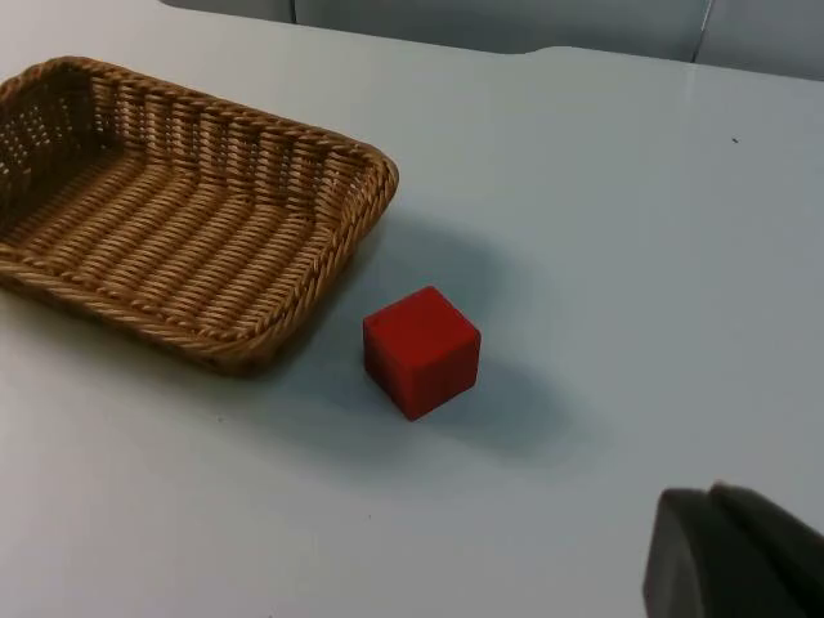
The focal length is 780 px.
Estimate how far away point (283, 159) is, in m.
0.56
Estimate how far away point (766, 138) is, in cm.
66.3
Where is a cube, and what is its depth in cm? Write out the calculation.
Pixel: (421, 349)
Opposite edges: (394, 302), (450, 398)
Span in pixels = sqrt((450 - 394)^2 + (398 - 302)^2) = 111 px
Real span: about 6.7 cm
Depth = focal length * real span / span in pixels = 780 * 6.7 / 111 = 47.1 cm
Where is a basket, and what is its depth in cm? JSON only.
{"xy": [169, 232], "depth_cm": 55.9}
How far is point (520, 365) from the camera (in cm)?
49.8
